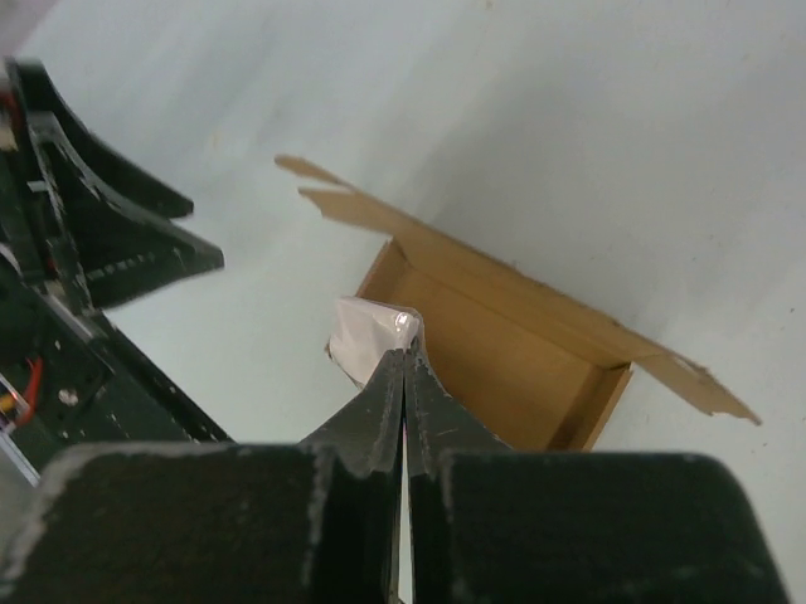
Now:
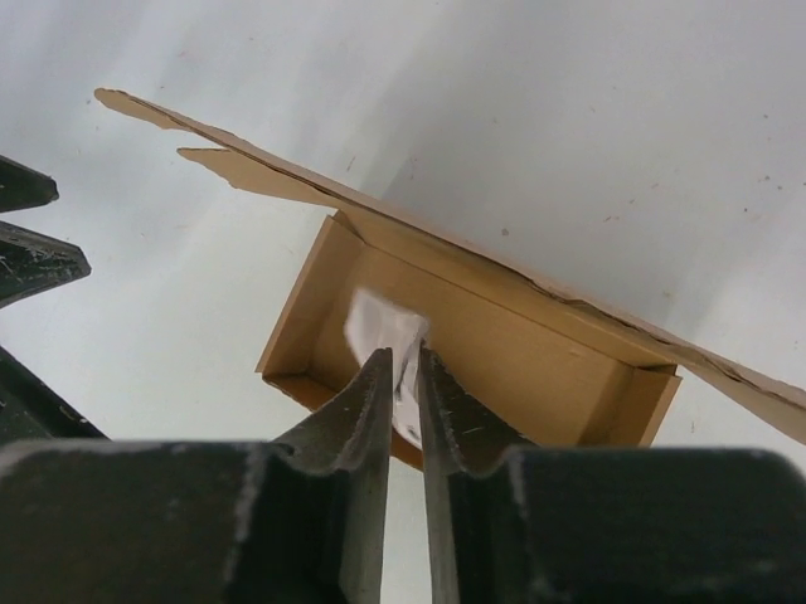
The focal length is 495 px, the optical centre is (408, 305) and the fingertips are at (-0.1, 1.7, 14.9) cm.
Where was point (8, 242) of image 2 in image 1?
[185, 242]
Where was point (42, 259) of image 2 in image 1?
[201, 258]
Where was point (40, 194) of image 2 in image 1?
[184, 211]
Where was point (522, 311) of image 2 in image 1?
[521, 321]
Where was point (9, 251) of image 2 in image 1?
[182, 248]
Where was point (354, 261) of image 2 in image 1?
[399, 277]
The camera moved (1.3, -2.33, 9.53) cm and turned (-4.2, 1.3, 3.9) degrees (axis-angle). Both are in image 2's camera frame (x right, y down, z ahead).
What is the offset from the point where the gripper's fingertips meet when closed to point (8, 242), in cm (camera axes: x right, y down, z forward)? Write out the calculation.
In image 1: (185, 242)
Lens distortion: small
Corrected for the turn = (185, 242) rotated by (4.2, -1.3, -3.9) degrees = (164, 220)
Parallax in x = 164 - 8 = 156 px
Pixels from centre = 164 - 408 = -244 px
Depth = (focal length * move right - pixels from centre * move ahead) / parallax = (495 * 1.3 - (-244) * 9.53) / 156 = (643.5 - (-2325.32)) / 156 = 2968.82 / 156 = 19.0 cm
Right of the camera ≈ -15.6 cm
Down from the camera ≈ -2.5 cm
From the fingertips = (right, down, depth) - fingertips = (-15.6, -2.5, 19.0) - (-0.1, 1.7, 14.9) = (-15.5, -4.2, 4.1) cm
Between the fingers? no
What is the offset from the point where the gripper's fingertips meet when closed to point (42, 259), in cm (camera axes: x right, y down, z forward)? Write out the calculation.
In image 1: (201, 258)
Lens distortion: small
Corrected for the turn = (201, 258) rotated by (4.2, -1.3, -3.9) degrees = (182, 235)
Parallax in x = 182 - 42 = 140 px
Pixels from centre = 182 - 408 = -226 px
Depth = (focal length * move right - pixels from centre * move ahead) / parallax = (495 * 1.3 - (-226) * 9.53) / 140 = (643.5 - (-2153.78)) / 140 = 2797.28 / 140 = 20.0 cm
Right of the camera ≈ -15.1 cm
Down from the camera ≈ -1.9 cm
From the fingertips = (right, down, depth) - fingertips = (-15.1, -1.9, 20.0) - (-0.1, 1.7, 14.9) = (-15.0, -3.6, 5.1) cm
Between the fingers? no
